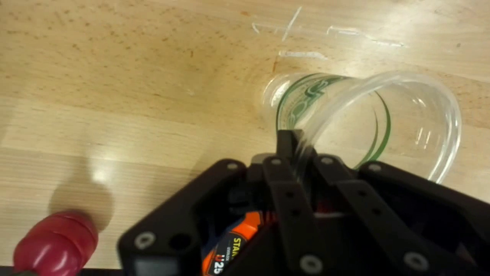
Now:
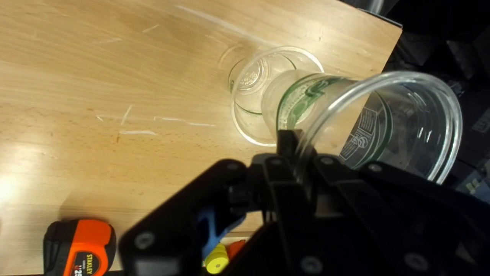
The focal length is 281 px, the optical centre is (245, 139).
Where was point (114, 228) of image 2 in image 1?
hidden
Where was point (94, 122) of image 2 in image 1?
[235, 36]
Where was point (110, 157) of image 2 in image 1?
[249, 93]
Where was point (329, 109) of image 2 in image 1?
moved
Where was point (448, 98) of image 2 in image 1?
moved
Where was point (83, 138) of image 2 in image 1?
[219, 63]
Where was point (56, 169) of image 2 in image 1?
[181, 110]
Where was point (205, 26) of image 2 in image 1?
out of view
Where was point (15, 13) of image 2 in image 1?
out of view
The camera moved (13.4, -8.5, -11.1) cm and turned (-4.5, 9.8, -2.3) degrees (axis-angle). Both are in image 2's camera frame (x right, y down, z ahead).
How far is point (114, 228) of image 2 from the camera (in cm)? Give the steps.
In image 1: hidden, so can't triangulate
Depth: about 39.9 cm
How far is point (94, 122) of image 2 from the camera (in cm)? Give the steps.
In image 1: (235, 36)
Lens distortion: small
Without the rotation = (235, 36) rotated by (4.5, -9.8, 2.3) degrees = (190, 6)
Shift in y = 6 - 122 = -116 px
Pixels from centre = 6 - 139 = -133 px
Depth = (focal length * move down - pixels from centre * move ahead) / shift = (281 * (-8.5) - (-133) * (-11.1)) / (-116) = (-2388.5 - 1476.3) / (-116) = -3864.8 / (-116) = 33.3 cm
